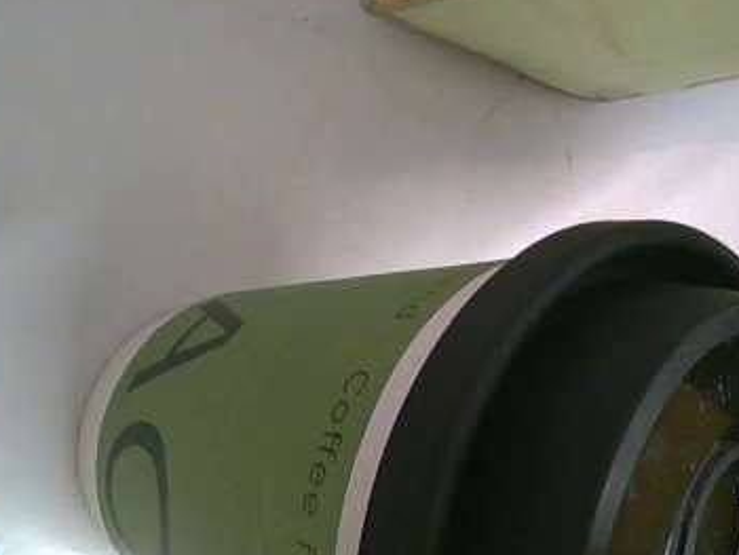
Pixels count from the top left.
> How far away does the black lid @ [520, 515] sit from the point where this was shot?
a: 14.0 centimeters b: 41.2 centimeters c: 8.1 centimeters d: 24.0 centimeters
c: 8.1 centimeters
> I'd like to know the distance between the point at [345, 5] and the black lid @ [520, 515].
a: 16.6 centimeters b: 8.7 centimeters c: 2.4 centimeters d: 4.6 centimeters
a: 16.6 centimeters
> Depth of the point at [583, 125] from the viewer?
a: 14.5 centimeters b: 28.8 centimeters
b: 28.8 centimeters
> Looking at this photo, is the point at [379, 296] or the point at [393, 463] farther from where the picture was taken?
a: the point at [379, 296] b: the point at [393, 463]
a: the point at [379, 296]
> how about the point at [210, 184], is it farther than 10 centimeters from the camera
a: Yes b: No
a: Yes
